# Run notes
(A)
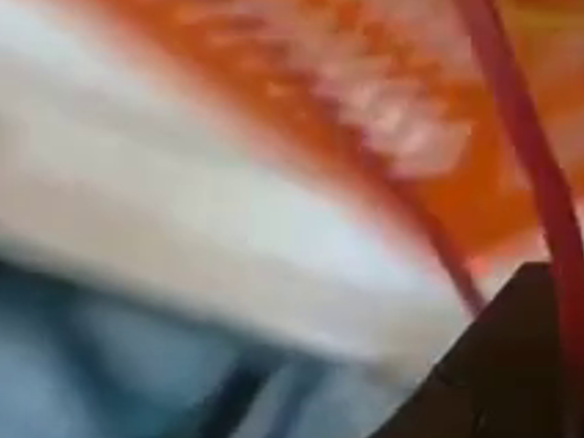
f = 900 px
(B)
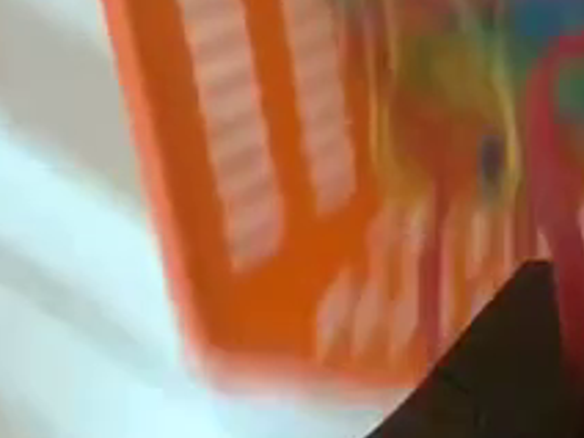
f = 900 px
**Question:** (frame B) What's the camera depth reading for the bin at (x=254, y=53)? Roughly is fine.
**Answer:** 16 cm.

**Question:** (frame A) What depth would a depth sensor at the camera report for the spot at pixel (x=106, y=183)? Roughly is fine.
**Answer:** 32 cm.

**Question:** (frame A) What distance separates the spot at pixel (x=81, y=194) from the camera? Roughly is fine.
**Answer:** 33 cm.

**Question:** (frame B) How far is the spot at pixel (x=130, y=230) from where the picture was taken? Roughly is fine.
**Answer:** 24 cm.

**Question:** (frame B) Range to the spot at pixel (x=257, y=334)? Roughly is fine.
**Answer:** 16 cm.

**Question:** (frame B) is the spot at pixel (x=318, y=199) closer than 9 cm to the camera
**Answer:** No.

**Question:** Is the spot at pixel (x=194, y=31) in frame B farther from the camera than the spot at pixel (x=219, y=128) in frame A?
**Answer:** No.

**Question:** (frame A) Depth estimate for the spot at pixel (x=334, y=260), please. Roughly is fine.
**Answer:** 30 cm.

